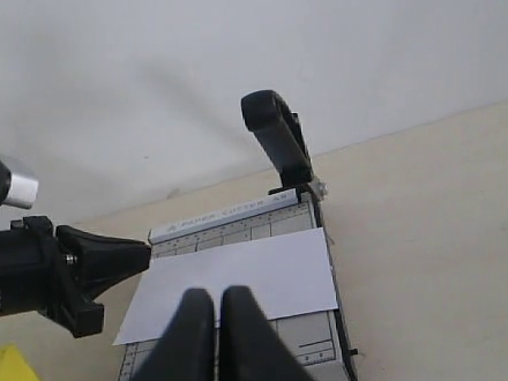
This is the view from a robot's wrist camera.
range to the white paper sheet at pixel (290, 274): 47.8 centimetres
